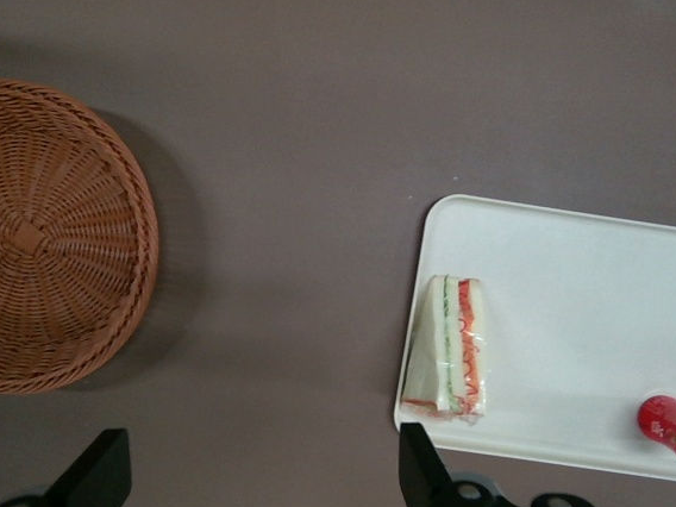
The distance between the lens and the point at (299, 331) is 48.5 centimetres.
The depth at the tray at (567, 276) is 48.0 centimetres.
In the real scene, the point at (42, 444) and the tray at (567, 276) are separated by 59.0 centimetres, point to point.
The direct distance between the point at (299, 331) and the point at (615, 81) works out to 41.3 centimetres.
